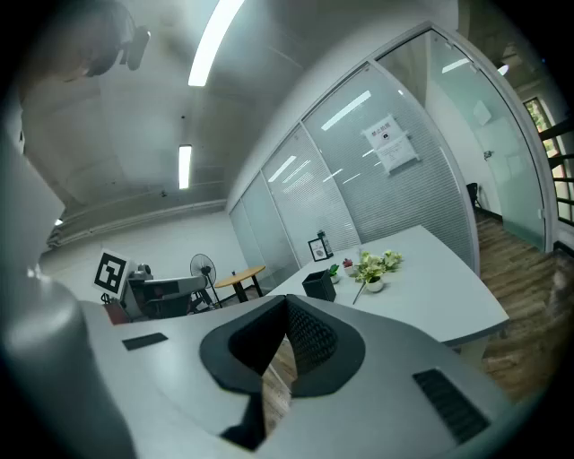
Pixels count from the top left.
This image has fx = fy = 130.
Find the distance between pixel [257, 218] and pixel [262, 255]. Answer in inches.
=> 33.9
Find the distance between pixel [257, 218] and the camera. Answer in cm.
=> 285.5
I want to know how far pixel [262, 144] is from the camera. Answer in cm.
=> 220.8
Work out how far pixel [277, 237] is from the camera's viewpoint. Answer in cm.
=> 247.2
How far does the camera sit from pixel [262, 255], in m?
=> 3.069
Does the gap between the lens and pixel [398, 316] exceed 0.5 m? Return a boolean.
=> False
